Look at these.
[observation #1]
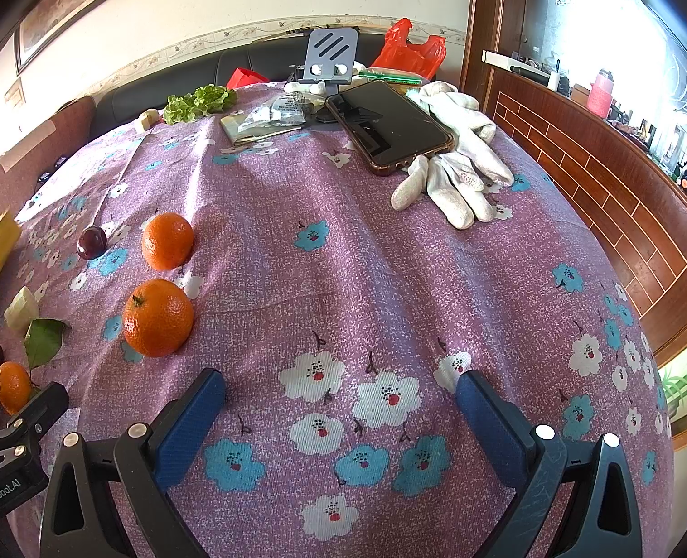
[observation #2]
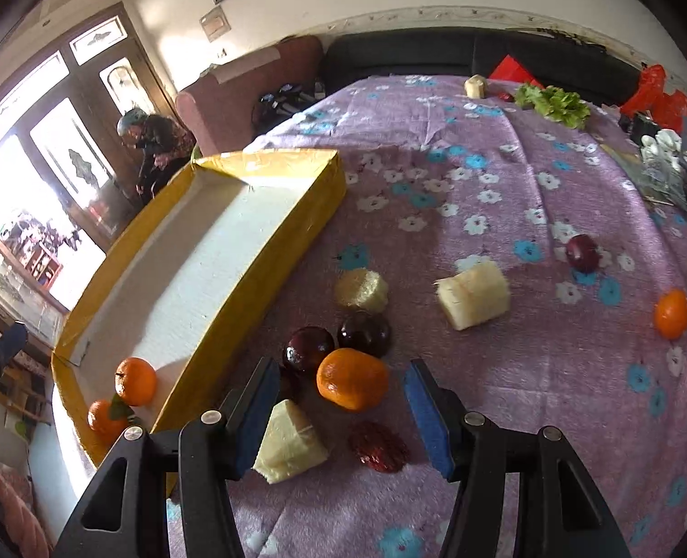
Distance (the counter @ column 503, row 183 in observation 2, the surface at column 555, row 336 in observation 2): 146mm
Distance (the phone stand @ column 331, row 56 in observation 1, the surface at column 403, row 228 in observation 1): 233mm
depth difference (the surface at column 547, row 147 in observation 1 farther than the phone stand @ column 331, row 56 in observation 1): 398mm
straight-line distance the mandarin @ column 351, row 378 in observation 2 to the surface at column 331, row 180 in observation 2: 162mm
